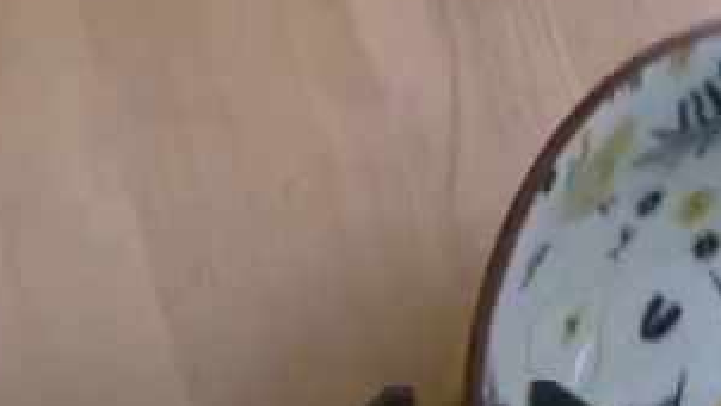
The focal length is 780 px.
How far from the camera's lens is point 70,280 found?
0.117m

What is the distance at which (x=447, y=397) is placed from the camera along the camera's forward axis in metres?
0.134

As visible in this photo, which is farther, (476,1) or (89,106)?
(476,1)

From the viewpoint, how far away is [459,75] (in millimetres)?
156

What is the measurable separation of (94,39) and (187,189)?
29 mm

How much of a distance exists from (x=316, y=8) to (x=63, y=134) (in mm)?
52

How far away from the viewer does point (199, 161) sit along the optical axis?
131 millimetres

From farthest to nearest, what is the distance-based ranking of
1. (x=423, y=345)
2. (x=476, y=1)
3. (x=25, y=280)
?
(x=476, y=1)
(x=423, y=345)
(x=25, y=280)

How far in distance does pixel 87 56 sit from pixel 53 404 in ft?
0.183

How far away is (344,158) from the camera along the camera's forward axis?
0.141 meters

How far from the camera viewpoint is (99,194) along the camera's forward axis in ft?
0.403

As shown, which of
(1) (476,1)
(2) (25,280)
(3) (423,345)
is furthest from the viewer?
(1) (476,1)

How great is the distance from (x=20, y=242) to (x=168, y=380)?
3.0cm

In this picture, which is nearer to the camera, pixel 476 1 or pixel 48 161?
pixel 48 161

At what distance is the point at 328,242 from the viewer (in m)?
0.135

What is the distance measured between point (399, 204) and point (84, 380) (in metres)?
0.062

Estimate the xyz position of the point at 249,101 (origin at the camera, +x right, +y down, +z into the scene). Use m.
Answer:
(-0.019, -0.017, 0.137)

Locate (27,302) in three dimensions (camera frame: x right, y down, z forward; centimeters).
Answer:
(-4.9, 1.5, 11.4)

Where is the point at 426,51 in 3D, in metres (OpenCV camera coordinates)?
(0.013, -0.029, 0.155)

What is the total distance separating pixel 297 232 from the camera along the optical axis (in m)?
0.133

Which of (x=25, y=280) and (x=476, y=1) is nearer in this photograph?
(x=25, y=280)

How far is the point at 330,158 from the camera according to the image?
0.140 meters

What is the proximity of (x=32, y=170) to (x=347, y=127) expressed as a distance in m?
0.054
